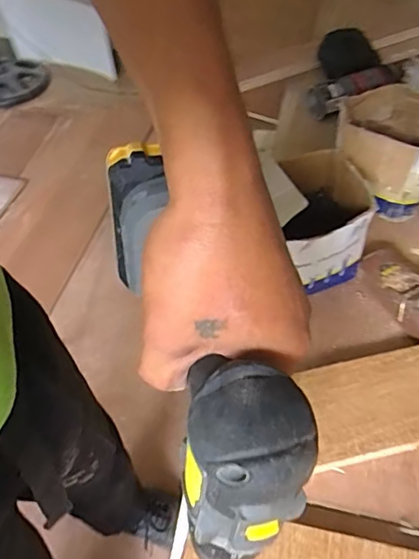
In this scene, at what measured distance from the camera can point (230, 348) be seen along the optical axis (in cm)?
23.2

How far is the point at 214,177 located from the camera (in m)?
0.21

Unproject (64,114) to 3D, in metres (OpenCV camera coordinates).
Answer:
(-0.587, -0.671, 2.059)

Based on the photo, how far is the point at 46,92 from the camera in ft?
7.14

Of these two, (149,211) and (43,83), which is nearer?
(149,211)

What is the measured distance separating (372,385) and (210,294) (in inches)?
10.77

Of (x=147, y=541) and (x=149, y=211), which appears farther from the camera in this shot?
(x=147, y=541)

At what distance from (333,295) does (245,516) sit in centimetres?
34.4

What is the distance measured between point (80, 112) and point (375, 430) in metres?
2.16

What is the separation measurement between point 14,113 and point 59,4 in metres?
0.49

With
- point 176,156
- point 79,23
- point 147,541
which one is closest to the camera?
point 176,156

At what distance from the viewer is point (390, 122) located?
60.9cm

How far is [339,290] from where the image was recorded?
0.53m

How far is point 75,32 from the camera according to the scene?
216.1 cm

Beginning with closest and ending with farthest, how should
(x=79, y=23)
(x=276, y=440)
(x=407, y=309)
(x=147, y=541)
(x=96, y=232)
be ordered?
(x=276, y=440) < (x=407, y=309) < (x=147, y=541) < (x=96, y=232) < (x=79, y=23)

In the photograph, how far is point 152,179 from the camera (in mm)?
297

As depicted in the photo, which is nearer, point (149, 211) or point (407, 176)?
point (149, 211)

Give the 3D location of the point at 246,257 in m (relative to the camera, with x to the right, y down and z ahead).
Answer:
(0.016, -0.009, 0.219)

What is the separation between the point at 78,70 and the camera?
2.25 meters

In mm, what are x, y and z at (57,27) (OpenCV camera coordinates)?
(-652, -1083, 2158)

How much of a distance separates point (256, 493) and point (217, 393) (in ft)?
0.13

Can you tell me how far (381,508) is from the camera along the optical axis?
39.7cm

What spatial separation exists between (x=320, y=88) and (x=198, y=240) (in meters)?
0.55
